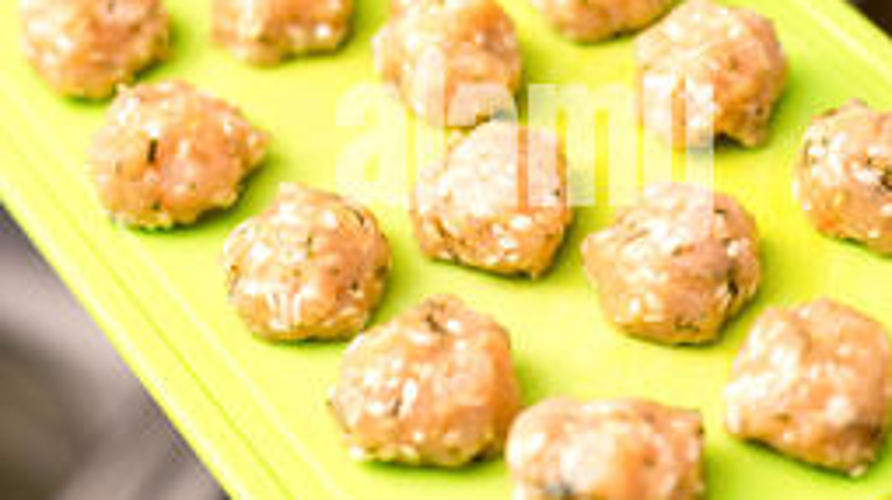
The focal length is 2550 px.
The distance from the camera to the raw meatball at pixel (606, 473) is 52.5 centimetres.
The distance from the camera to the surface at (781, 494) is 54.6 centimetres.
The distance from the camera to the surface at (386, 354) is 54.7 centimetres.
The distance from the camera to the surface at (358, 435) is 54.5 centimetres.
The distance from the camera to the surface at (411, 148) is 60.2 centimetres.
